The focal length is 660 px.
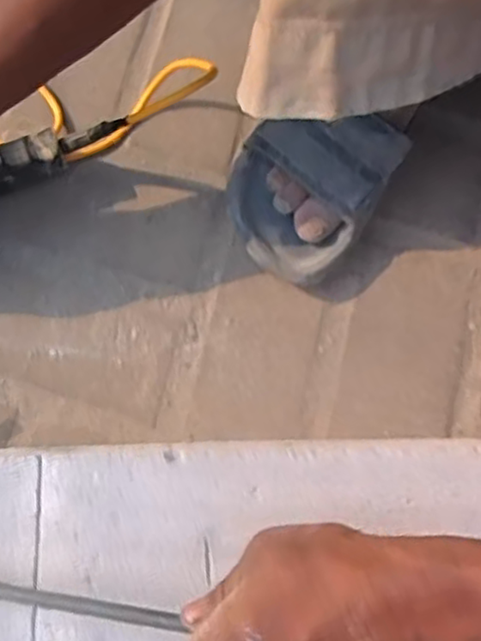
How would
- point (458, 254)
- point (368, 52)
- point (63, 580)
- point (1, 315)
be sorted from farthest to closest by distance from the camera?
point (458, 254) > point (1, 315) > point (63, 580) > point (368, 52)

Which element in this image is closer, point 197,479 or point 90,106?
point 197,479

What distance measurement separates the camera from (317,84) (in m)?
0.195

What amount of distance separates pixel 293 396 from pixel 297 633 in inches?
7.84

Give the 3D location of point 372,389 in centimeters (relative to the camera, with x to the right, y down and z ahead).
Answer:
(9.7, 4.8, 56.1)

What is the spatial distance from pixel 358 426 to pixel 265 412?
73 mm

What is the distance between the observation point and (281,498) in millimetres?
466

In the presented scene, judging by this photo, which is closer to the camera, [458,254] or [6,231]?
[6,231]

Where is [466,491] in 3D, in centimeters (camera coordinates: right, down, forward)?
(13.7, 10.2, 47.7)

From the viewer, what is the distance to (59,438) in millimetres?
519

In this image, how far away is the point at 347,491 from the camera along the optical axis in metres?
0.472

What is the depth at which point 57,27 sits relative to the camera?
0.368m

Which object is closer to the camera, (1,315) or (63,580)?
(63,580)

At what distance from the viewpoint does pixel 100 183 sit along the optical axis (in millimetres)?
539

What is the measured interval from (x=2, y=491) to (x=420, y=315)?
345 millimetres

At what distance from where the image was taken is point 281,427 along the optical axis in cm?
54.5

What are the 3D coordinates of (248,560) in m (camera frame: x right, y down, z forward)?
(0.000, 0.127, 0.401)

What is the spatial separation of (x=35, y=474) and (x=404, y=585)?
8.76 inches

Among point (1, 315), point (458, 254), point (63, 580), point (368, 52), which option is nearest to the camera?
point (368, 52)

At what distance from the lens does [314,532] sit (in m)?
0.402

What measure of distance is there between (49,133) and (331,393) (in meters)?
0.304

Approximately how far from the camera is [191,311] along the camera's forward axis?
54.6cm

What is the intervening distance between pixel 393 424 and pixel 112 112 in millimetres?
345
